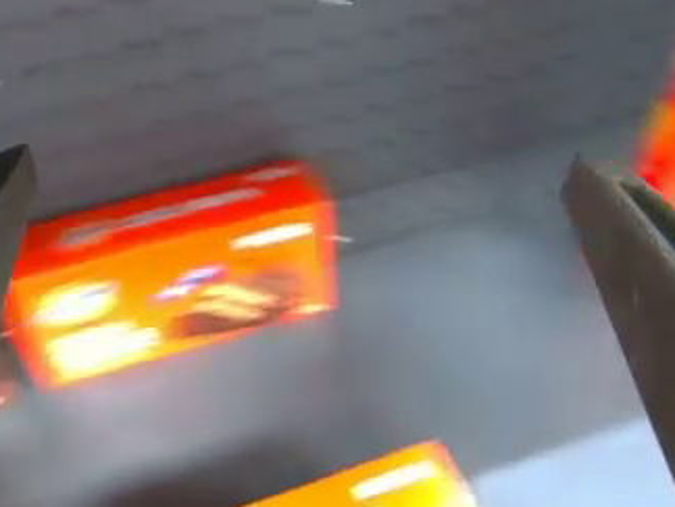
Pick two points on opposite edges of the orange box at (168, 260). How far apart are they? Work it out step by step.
Actual size ≈ 9.4 cm
Edges: (152, 195), (191, 346)
Apparent size = √((191 - 152)² + (346 - 195)²) = 156 px
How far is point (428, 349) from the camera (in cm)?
39.8
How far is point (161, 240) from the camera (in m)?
0.357
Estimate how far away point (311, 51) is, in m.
0.368
